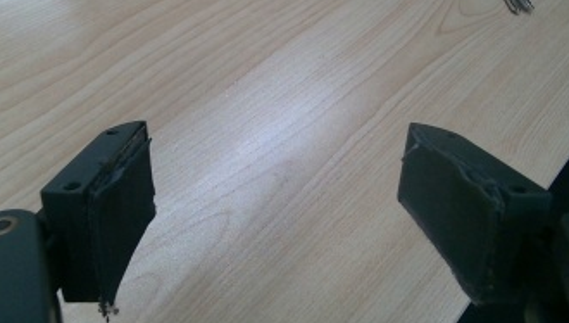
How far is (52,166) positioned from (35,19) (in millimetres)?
97

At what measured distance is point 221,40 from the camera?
0.212 metres

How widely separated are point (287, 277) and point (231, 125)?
78mm

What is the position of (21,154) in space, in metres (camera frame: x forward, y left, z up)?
(0.162, 0.122, 0.003)

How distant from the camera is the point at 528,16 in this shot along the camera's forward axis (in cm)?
26.7

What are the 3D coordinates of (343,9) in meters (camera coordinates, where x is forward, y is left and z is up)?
(0.241, -0.038, 0.098)

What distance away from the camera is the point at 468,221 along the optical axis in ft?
0.271

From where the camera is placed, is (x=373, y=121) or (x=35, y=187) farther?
(x=373, y=121)

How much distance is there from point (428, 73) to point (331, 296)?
143mm

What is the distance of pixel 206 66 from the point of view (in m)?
0.202

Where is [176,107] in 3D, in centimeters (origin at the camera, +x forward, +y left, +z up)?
(18.7, 5.6, 2.8)

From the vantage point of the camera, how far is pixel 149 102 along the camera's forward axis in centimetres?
18.6

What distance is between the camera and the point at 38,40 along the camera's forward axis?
192 millimetres

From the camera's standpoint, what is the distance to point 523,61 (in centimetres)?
24.5

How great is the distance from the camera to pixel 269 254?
16.3 centimetres

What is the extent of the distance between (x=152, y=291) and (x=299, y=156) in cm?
9.0

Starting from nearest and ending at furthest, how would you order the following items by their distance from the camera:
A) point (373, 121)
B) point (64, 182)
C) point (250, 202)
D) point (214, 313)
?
point (64, 182) → point (214, 313) → point (250, 202) → point (373, 121)

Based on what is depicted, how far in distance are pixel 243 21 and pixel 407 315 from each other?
0.582 ft

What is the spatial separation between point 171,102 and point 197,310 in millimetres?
101

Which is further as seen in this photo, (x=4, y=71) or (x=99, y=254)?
(x=4, y=71)

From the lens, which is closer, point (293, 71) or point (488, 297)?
point (488, 297)

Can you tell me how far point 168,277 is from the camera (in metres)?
0.151

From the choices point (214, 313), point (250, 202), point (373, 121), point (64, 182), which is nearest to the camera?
point (64, 182)
